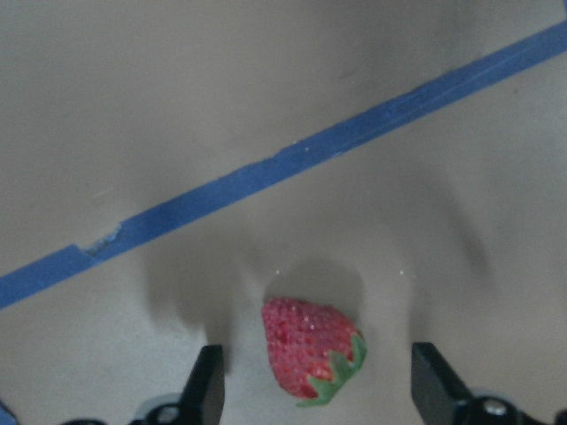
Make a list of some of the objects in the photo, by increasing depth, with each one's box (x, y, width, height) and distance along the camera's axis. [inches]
1. red strawberry: [261, 298, 105, 108], 5.2 in
2. blue tape strip: [0, 21, 567, 287], 5.6 in

